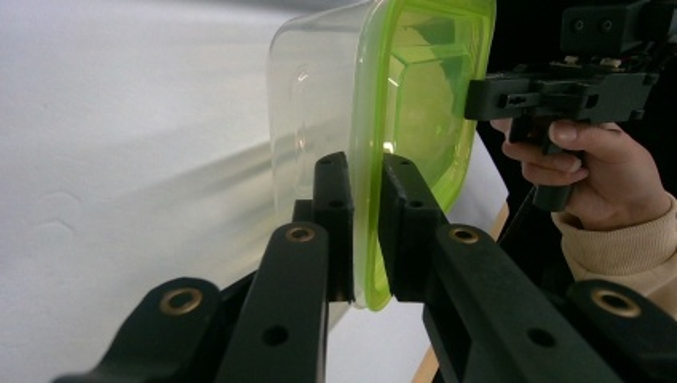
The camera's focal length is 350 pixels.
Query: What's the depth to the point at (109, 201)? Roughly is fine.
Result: 13 cm.
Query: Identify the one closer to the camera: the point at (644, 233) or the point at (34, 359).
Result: The point at (34, 359).
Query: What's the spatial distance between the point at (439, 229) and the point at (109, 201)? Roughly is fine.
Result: 12 cm.
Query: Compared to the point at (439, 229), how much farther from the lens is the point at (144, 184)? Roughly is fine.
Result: 6 cm.
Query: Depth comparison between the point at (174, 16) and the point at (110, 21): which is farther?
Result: The point at (174, 16).
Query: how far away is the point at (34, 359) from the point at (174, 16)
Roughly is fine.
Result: 17 cm.
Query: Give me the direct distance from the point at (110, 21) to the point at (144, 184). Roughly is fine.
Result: 8 cm.
